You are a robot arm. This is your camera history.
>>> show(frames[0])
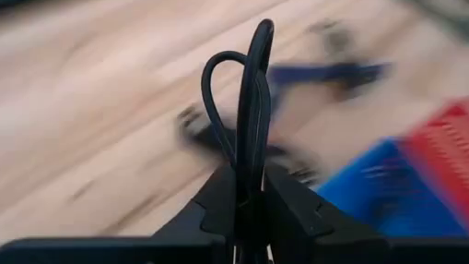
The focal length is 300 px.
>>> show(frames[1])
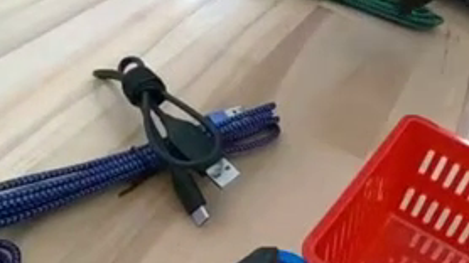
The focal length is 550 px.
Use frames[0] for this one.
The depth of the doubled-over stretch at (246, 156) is 9.9 centimetres.
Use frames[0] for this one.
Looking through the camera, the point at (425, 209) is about 27.9 centimetres away.
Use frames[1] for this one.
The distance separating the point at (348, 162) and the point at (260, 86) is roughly 8.0 centimetres.
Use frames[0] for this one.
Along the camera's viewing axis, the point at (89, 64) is 29.9 centimetres out.
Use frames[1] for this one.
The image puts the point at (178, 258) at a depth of 25.3 centimetres.
